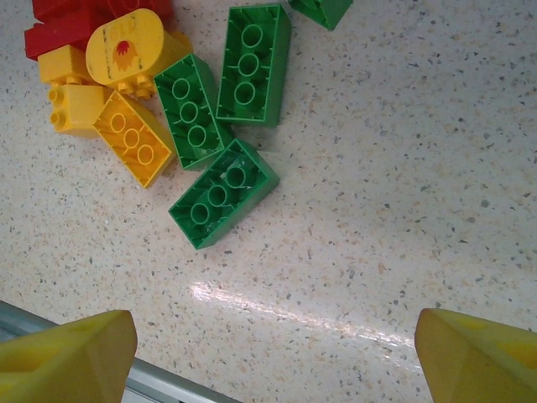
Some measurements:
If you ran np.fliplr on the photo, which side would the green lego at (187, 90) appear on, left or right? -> right
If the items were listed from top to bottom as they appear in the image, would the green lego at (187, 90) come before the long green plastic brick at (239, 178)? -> yes
